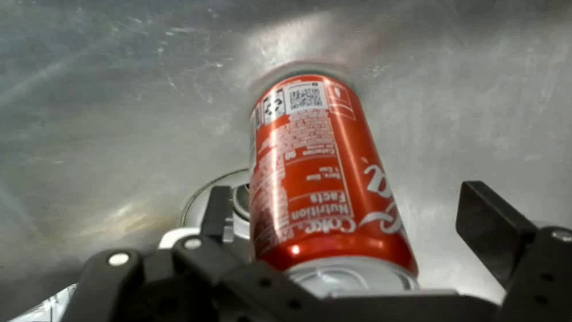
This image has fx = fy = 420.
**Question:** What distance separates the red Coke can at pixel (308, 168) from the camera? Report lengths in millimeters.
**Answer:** 148 millimeters

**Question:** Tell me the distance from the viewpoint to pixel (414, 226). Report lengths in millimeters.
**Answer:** 255 millimeters

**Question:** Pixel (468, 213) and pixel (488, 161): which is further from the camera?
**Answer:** pixel (488, 161)

